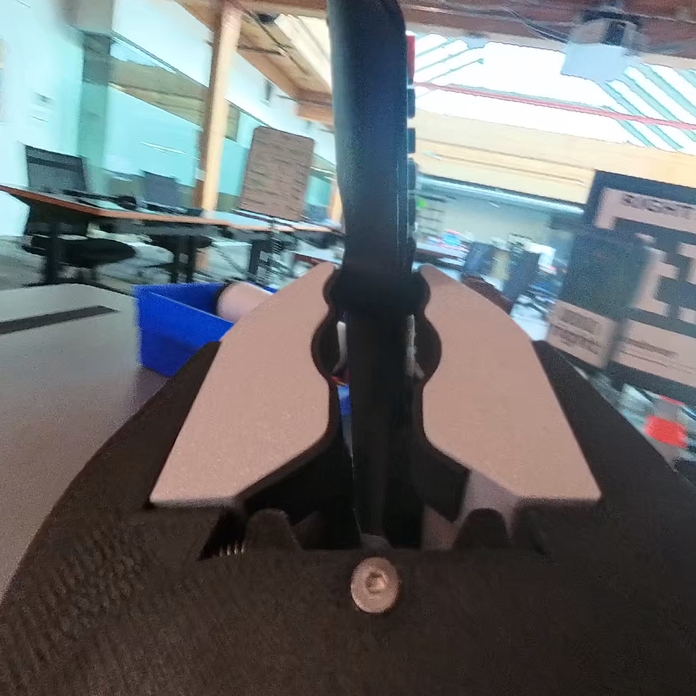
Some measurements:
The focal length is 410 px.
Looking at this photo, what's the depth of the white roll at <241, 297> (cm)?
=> 59.3 cm.
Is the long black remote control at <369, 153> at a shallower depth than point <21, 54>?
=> yes
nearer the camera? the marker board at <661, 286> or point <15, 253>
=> Pretty sure it's the marker board at <661, 286>.
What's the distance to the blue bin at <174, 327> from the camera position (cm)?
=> Roughly 50.9 cm.
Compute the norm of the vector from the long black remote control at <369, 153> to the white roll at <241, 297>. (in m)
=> Best guess: 0.523 m.
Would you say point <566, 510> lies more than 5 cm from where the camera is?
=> yes
